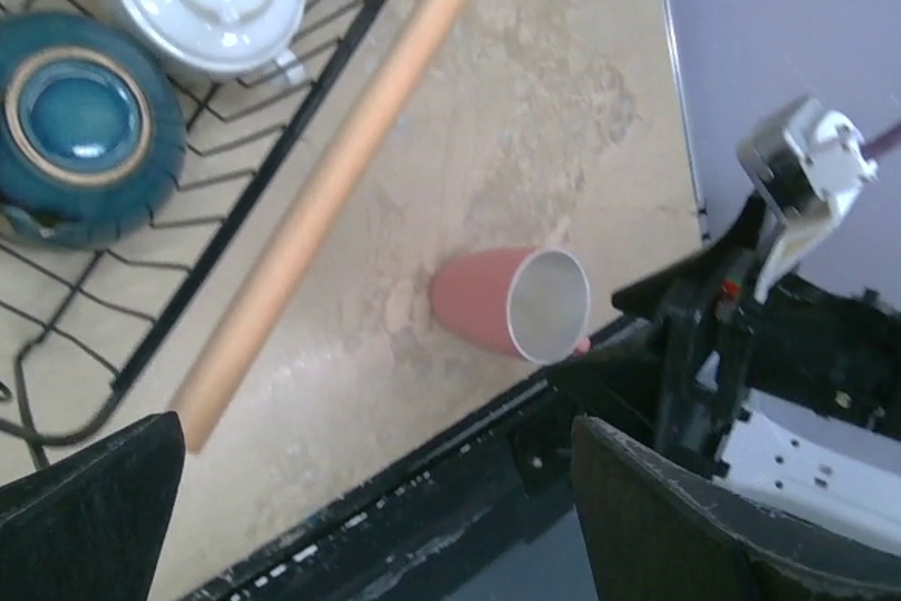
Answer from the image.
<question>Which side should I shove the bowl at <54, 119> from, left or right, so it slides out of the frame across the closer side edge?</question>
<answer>right</answer>
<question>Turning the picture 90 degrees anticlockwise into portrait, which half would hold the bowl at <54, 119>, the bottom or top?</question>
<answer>bottom</answer>
